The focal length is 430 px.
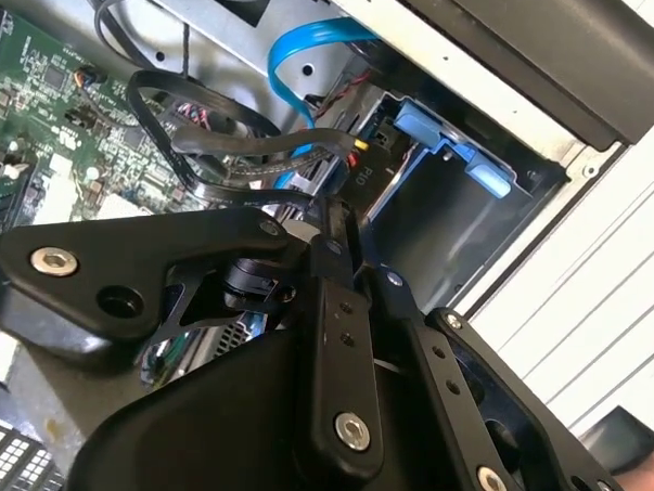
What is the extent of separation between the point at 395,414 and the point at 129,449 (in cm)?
4.7

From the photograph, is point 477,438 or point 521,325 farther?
point 521,325

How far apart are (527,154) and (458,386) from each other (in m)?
0.097

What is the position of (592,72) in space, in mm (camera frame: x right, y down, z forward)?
(80, -53, 129)

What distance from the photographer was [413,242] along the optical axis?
0.241 metres

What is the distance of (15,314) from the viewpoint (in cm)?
6.5

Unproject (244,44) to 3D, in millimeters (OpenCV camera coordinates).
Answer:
(-37, -90, 189)

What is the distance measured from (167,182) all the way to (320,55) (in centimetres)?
15.7

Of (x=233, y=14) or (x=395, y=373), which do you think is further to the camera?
(x=233, y=14)

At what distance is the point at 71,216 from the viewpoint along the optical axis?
0.309 m

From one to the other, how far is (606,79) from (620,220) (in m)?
0.245

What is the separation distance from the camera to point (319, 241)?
12.2 cm

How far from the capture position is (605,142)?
0.449ft

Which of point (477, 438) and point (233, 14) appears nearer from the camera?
point (477, 438)

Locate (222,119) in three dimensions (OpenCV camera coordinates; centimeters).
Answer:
(-6.9, -8.4, 28.4)

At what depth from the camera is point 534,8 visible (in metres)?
0.123

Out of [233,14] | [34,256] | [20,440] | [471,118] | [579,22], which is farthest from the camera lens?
[20,440]

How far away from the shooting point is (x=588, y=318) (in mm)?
363

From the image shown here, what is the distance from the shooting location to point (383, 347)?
0.340ft

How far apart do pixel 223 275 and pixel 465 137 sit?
10.0 centimetres

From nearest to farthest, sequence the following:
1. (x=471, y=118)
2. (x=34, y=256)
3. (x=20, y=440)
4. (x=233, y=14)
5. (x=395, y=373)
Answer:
(x=34, y=256), (x=395, y=373), (x=471, y=118), (x=233, y=14), (x=20, y=440)

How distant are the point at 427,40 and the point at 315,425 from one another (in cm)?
11.2

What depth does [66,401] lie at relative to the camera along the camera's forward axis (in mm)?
62
